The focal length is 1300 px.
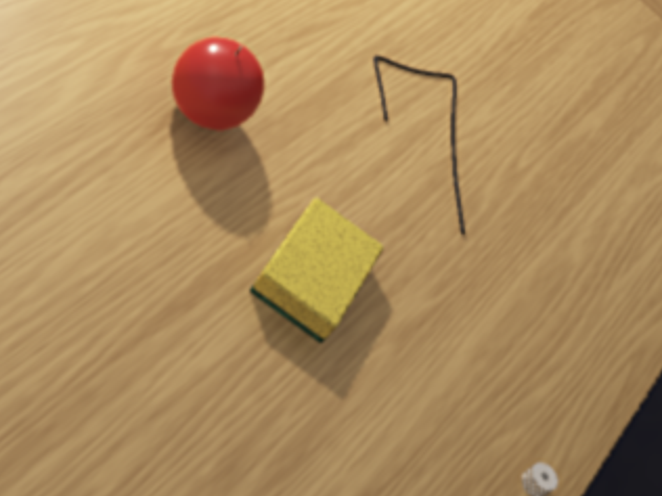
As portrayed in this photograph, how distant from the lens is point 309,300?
0.96 m

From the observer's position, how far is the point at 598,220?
123.4cm

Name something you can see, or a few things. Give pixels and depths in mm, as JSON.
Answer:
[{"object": "sponge", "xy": [317, 271], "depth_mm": 983}]

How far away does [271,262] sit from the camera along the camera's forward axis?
967 millimetres

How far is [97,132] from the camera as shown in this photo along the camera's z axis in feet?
3.27

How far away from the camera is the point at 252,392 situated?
92.0 cm

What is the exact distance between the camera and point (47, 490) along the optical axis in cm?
80.0

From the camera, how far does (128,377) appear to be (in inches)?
34.55

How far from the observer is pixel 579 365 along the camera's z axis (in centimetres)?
110.1
